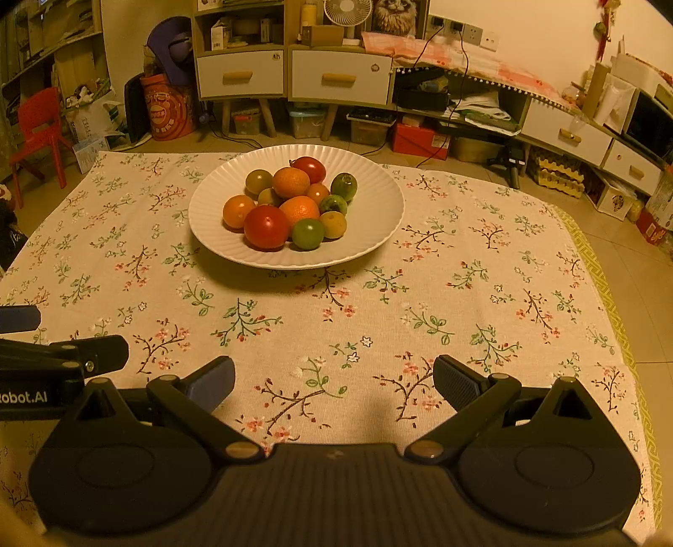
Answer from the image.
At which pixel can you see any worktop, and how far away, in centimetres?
<463, 294>, 26.4 cm
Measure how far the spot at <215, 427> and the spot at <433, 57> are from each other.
121.6 cm
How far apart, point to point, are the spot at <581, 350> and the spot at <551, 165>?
123.8 cm
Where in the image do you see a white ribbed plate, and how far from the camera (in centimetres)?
<379, 201>, 30.7 cm
